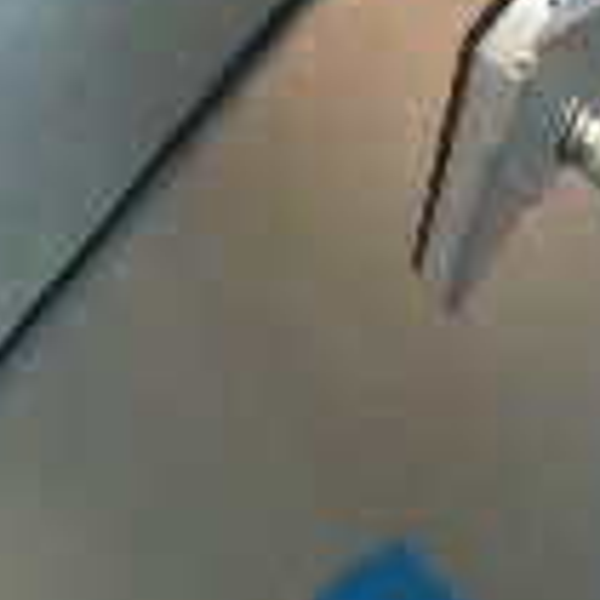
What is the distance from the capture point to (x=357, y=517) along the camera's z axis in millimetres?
277

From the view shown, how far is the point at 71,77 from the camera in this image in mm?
322

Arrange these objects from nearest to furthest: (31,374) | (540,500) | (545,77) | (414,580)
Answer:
1. (545,77)
2. (414,580)
3. (540,500)
4. (31,374)

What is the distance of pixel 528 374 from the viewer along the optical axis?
28.4cm

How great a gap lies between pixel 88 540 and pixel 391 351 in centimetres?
10.9

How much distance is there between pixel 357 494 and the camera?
0.279 meters

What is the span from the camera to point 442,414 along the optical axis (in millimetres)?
284

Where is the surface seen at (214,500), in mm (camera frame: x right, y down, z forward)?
(-28, 48, 287)

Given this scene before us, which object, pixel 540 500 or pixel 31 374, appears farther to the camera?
pixel 31 374

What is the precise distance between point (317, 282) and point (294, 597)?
0.081 m

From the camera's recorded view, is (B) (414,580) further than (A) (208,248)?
No

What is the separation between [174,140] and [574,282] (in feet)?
0.491

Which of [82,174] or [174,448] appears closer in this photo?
[174,448]

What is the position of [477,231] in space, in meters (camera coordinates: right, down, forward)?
(0.024, -0.007, 0.126)

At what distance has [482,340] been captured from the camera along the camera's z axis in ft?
0.954

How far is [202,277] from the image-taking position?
318mm

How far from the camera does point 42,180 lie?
31.9 centimetres

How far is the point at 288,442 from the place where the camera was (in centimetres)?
29.0

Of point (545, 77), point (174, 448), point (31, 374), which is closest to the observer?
point (545, 77)

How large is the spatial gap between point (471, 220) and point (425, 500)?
161 millimetres

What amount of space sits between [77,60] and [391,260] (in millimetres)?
127

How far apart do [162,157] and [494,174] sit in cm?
23.7

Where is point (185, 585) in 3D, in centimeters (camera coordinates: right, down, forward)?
(-3.6, 6.6, 27.8)
